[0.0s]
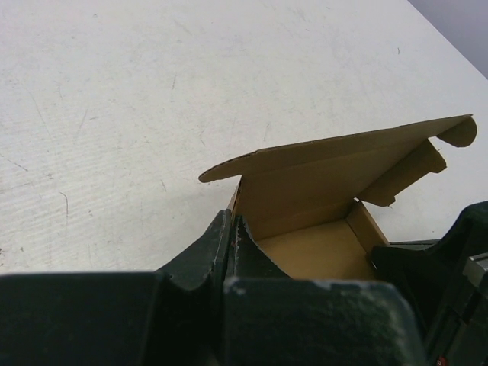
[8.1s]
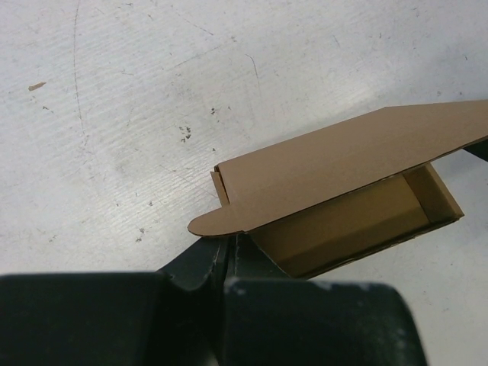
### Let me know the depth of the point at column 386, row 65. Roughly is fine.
~230 millimetres

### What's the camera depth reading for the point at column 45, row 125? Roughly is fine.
~210 millimetres

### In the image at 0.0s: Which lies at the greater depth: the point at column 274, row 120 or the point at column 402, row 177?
The point at column 274, row 120

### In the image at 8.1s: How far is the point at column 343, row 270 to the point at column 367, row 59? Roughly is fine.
~161 millimetres

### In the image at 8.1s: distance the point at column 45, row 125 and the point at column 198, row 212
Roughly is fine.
~124 millimetres

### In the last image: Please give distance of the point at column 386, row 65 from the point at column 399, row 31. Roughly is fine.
~31 millimetres

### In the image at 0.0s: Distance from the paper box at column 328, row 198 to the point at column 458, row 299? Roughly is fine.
~100 millimetres

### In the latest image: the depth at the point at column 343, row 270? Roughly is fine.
~217 millimetres

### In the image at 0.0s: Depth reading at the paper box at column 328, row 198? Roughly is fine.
~211 millimetres

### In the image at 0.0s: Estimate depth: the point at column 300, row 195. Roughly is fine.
~188 millimetres

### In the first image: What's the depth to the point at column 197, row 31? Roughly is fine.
~324 millimetres

